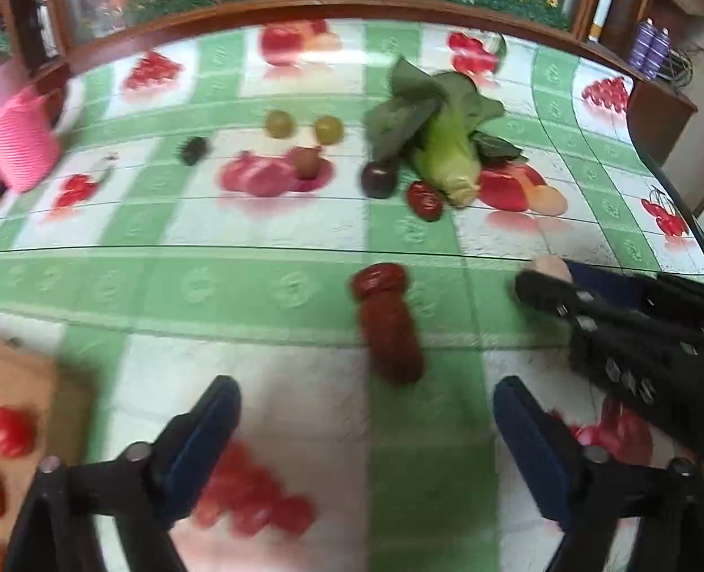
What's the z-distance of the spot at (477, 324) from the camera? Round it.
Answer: 18 cm
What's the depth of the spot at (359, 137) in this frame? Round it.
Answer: 27 cm
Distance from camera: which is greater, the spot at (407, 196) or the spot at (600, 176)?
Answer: the spot at (600, 176)
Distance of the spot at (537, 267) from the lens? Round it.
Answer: 17 cm
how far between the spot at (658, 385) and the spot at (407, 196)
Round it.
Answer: 18 cm
